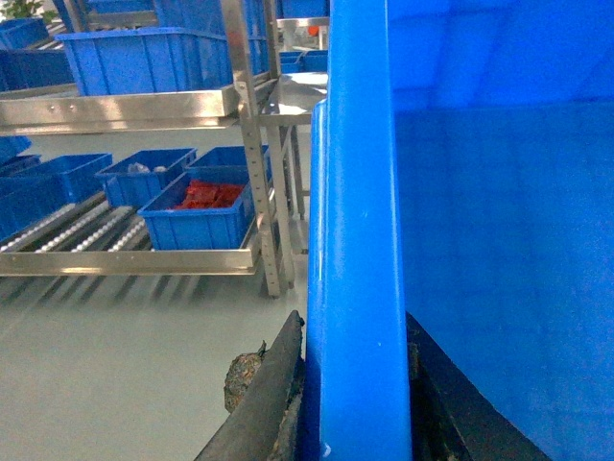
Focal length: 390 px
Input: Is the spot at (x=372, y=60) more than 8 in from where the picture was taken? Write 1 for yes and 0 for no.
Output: 0
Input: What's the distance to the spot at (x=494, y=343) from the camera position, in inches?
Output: That's 8.7 in.
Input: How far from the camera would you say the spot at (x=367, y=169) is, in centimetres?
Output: Approximately 8.4 cm.
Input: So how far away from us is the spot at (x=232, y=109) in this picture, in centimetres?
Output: Roughly 115.7 cm from the viewpoint.
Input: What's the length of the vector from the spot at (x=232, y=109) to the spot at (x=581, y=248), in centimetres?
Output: Roughly 108.1 cm.
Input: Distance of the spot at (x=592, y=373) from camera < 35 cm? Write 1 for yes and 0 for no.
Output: 1
